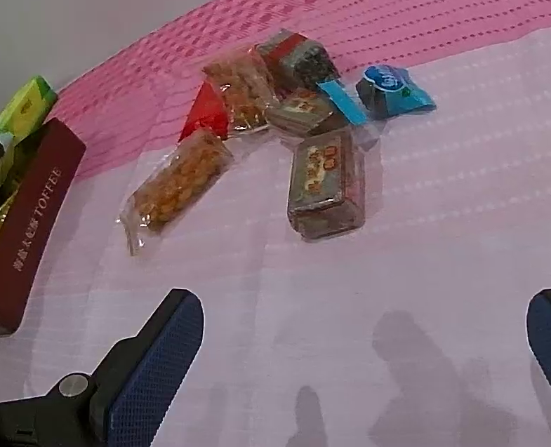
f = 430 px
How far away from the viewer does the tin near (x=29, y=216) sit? ~37.9 centimeters
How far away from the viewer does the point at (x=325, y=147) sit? ~22.0 centimeters
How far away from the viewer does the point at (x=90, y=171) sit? ~42.7 centimeters
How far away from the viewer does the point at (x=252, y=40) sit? ~39.5 centimeters
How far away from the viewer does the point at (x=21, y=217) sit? ~36.9 centimeters
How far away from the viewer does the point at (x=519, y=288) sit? ~14.8 centimeters
